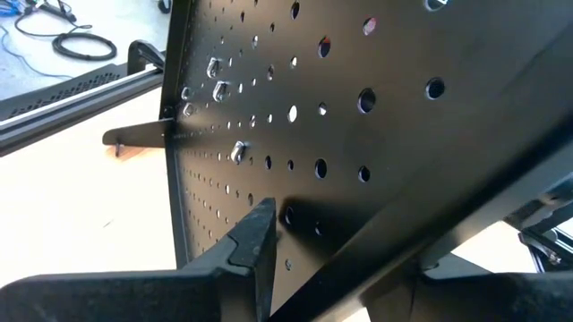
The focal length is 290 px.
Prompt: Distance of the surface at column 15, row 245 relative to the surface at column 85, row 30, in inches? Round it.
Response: 90 in

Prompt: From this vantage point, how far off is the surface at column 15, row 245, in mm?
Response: 240 mm

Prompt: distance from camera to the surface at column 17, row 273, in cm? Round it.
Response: 23 cm

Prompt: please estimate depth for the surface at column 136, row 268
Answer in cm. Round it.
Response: 27 cm

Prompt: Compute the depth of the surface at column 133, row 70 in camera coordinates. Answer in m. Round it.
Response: 0.48 m

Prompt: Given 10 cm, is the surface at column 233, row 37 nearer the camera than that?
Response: no

